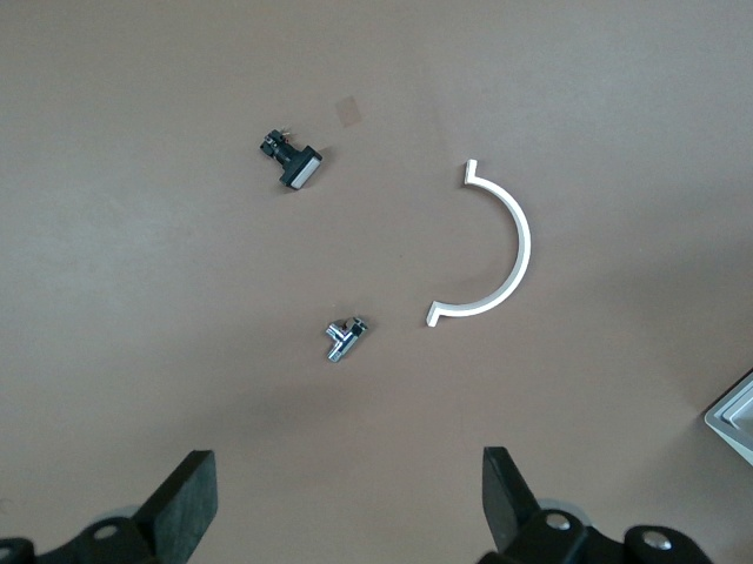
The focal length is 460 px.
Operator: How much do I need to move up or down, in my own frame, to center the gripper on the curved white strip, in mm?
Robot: 15 millimetres up
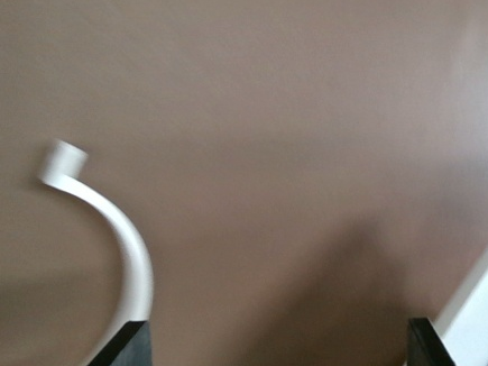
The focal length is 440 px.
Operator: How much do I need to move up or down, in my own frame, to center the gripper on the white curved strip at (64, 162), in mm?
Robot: 56 millimetres up
